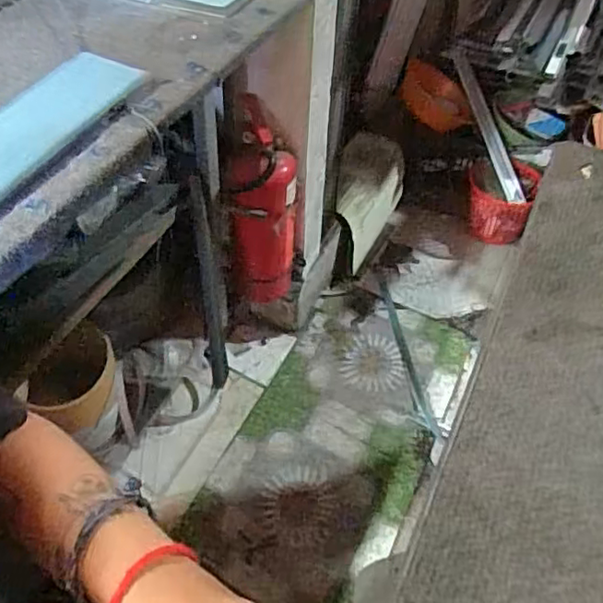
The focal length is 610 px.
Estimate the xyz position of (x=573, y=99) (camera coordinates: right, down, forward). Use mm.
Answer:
(743, -561, 1646)

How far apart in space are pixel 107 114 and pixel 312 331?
1019 millimetres

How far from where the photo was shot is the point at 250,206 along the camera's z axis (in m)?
1.170

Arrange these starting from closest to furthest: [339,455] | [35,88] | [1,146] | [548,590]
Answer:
[548,590], [1,146], [35,88], [339,455]

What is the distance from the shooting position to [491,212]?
1.714 meters

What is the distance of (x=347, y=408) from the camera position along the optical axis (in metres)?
1.488

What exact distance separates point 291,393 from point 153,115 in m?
0.936

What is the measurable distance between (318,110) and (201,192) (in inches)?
10.67

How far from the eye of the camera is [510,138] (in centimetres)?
177.6

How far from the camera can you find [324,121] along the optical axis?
1.120m

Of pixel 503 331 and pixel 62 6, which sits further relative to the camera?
pixel 62 6

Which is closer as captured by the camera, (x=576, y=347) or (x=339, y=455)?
(x=576, y=347)

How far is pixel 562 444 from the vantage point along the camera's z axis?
0.367m

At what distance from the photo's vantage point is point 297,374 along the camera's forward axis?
1.562m

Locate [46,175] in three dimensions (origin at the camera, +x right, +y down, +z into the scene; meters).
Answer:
(-0.285, -0.141, 0.642)

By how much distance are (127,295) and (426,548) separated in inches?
42.41

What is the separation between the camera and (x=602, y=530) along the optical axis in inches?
13.42

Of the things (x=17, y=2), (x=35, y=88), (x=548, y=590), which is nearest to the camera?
(x=548, y=590)

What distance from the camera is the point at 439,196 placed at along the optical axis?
5.956ft

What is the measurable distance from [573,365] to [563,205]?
0.489 feet

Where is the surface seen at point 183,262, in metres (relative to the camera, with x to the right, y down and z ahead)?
(-0.253, -0.088, 1.280)

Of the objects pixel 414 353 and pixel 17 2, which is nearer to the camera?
pixel 17 2

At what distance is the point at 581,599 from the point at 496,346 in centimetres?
13.8
